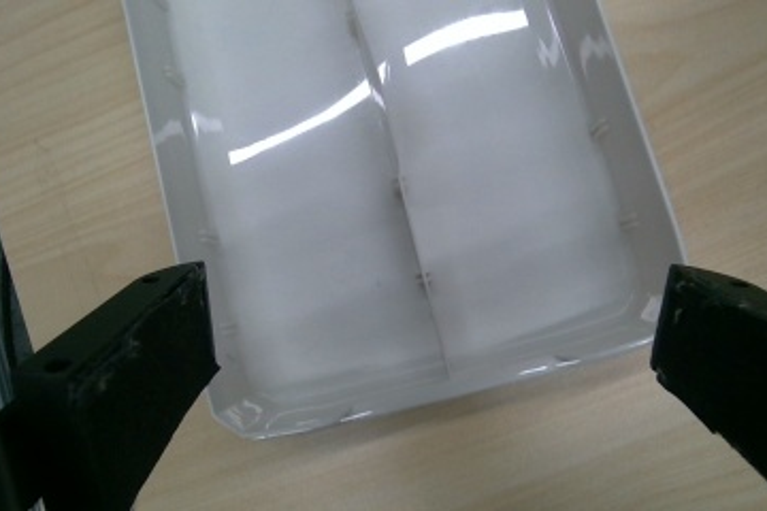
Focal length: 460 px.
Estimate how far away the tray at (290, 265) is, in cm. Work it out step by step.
Physical size ~ 19.7 cm
Edges: (172, 226), (639, 121)
Size in pixels = sqrt((639 - 172)**2 + (226 - 121)**2) = 479 px
Distance from the camera = focal length * physical size / size in pixels = 460 * 19.7 / 479 = 18.9 cm
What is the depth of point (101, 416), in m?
0.063
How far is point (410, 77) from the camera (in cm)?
19.3
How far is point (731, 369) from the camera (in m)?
0.075
